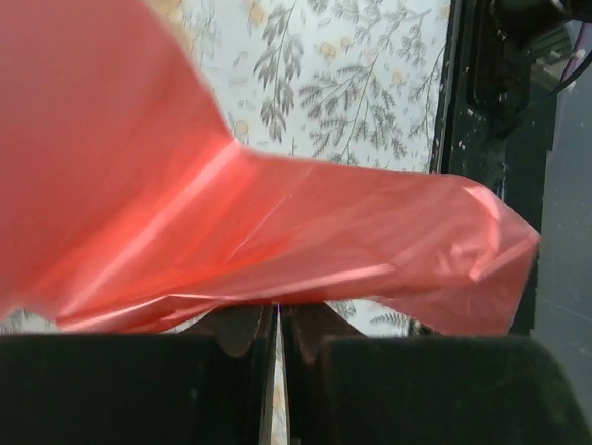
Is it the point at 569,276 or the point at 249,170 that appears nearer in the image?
the point at 249,170

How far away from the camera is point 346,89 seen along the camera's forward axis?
322 millimetres

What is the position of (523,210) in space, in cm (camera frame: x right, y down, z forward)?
(21.9, -1.1, 39.1)

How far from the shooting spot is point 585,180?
43.3 cm

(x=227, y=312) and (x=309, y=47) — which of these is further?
(x=309, y=47)

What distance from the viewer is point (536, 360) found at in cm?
3.3

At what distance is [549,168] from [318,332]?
42.4 centimetres

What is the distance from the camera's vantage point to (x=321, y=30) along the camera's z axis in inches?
12.45

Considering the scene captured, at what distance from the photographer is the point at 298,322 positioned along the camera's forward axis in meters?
0.085

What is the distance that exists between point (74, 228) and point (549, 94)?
0.454 metres

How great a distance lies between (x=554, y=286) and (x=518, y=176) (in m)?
0.117

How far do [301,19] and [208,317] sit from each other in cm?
28.6

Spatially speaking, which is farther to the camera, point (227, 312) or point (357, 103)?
point (357, 103)

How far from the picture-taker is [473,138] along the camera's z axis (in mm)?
375

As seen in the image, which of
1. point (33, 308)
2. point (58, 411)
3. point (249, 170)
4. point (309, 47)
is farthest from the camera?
point (309, 47)

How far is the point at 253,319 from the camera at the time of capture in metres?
0.087

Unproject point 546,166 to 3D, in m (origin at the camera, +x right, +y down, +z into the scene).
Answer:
(0.254, -0.056, 0.410)

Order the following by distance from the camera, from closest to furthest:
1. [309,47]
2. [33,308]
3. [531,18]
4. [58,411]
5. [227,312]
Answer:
[58,411], [227,312], [33,308], [309,47], [531,18]

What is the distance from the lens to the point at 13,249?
0.709ft

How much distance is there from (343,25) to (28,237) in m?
0.276

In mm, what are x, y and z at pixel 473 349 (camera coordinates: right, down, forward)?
(15, 11, 34)

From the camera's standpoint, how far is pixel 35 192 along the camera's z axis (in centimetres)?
22.0

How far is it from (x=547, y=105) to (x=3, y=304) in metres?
0.496
